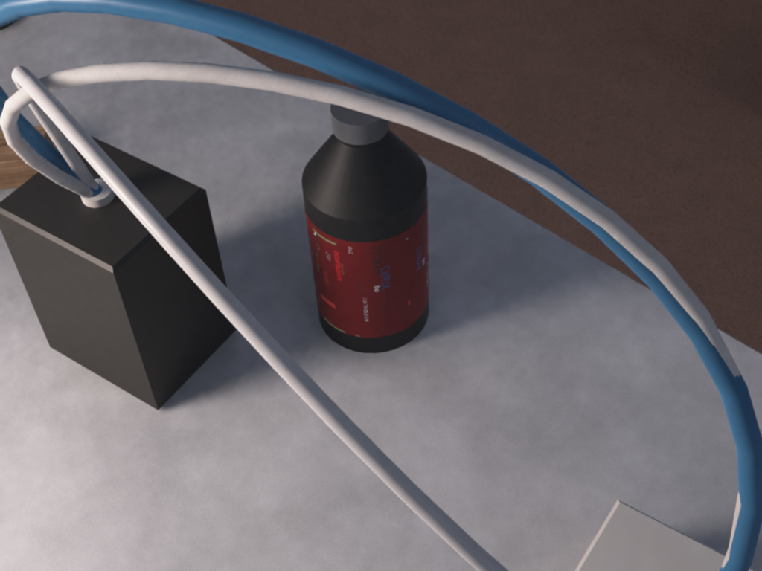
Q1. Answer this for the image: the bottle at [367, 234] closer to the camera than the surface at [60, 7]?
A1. No.

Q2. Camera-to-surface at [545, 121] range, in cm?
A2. About 175.1 cm.

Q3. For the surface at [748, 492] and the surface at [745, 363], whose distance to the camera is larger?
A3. The surface at [745, 363].

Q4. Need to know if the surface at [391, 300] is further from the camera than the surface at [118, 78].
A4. Yes.

